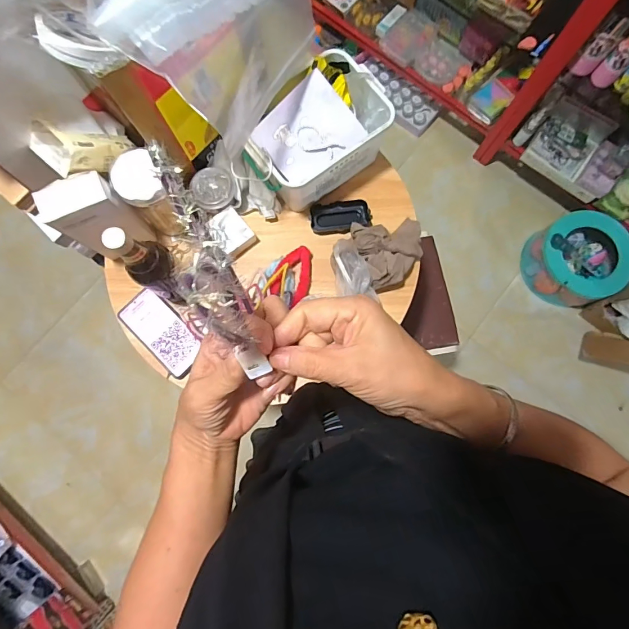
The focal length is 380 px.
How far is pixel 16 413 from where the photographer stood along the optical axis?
1272mm

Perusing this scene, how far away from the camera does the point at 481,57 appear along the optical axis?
1275 mm

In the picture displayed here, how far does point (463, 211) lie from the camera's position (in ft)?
4.582

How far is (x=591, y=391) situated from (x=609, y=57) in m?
1.020

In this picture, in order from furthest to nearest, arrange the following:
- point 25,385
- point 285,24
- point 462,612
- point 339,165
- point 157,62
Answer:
point 25,385 > point 339,165 > point 285,24 > point 157,62 > point 462,612

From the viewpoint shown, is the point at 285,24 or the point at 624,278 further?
the point at 624,278

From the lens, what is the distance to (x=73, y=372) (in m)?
1.285

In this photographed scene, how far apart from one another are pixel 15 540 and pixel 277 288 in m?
1.152

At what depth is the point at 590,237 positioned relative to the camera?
49.65 inches

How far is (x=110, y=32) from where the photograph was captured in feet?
1.400

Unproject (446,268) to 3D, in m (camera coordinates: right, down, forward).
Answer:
(0.496, -0.179, 1.418)

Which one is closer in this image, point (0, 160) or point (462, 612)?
point (462, 612)

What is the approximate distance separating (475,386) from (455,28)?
1472 millimetres

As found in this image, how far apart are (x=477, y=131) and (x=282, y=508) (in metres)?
1.463

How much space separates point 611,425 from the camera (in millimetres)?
1345

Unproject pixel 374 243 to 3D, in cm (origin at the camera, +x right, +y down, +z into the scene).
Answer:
(10.4, -12.4, 65.0)

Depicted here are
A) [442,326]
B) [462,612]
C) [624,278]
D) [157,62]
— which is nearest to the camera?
[462,612]

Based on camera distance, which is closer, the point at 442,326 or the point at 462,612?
the point at 462,612

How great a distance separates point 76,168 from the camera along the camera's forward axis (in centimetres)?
53.1

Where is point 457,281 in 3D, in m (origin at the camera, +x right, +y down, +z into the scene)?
(0.530, -0.129, 1.405)

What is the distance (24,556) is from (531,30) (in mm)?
2106

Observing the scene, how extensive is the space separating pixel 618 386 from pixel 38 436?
1941mm

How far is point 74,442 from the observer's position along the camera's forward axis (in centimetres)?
130.2
